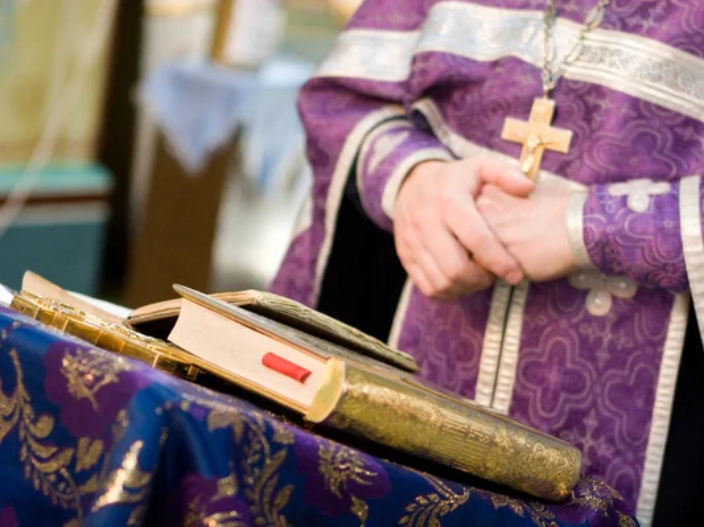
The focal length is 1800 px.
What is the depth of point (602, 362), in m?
1.941
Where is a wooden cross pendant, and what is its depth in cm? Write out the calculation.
Position in the image: (536, 135)
Opposite edges: (526, 175), (547, 99)
Size in the image = sqrt((547 - 526)**2 + (175 - 99)**2) = 79 px
True size ~ 8.5 cm
Distance from the camera = focal length * true size / size in the image = 1800 * 8.5 / 79 = 193.7 cm
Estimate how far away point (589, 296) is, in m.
1.945
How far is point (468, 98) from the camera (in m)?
2.032
